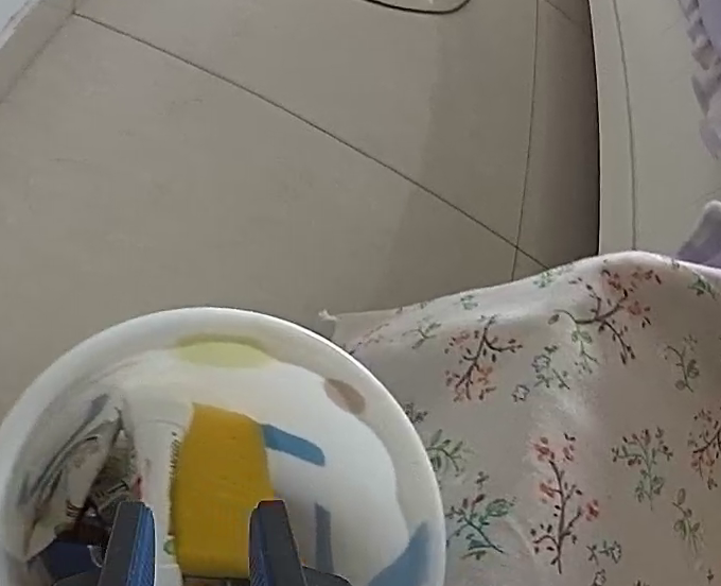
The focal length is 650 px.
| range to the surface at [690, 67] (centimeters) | 71.9 |
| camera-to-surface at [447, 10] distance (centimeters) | 90.5 |
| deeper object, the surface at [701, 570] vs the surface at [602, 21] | surface at [602, 21] |
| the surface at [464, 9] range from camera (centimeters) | 92.8 |
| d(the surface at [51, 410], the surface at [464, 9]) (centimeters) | 90.4 |
